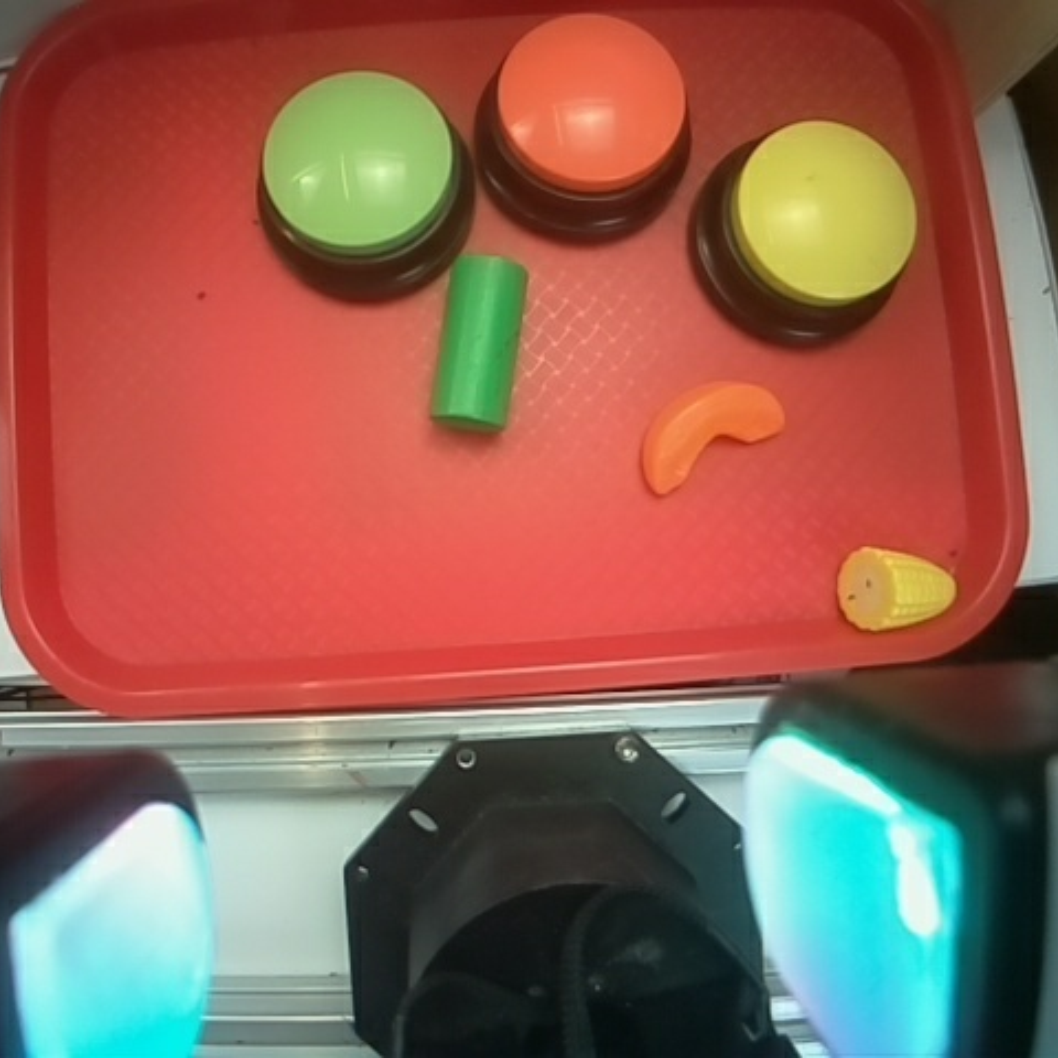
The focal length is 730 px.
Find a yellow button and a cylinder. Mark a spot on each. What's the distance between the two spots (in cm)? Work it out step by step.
Yellow button: at (823, 217), depth ≈ 26.6 cm
Cylinder: at (474, 340), depth ≈ 27.3 cm
Difference in the image plane ≈ 13.9 cm
Depth difference = 27.3 - 26.6 = 0.7 cm
Distance = √(difference in the image plane² + depth difference²) = √(13.9² + 0.7²) = 13.9 cm
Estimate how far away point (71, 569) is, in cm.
28.8
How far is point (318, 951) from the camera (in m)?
0.282
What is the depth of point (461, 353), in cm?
27.3
